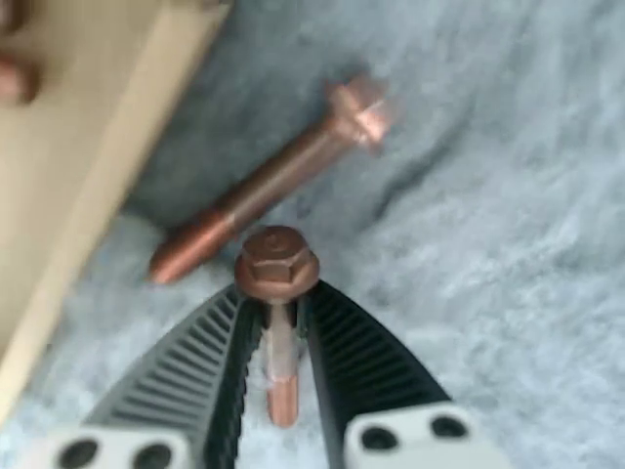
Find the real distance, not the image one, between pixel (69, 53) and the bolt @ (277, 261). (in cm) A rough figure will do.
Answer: 7 cm
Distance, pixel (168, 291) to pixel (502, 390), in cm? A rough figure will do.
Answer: 13 cm
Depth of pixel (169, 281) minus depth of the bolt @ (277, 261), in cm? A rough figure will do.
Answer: 3 cm
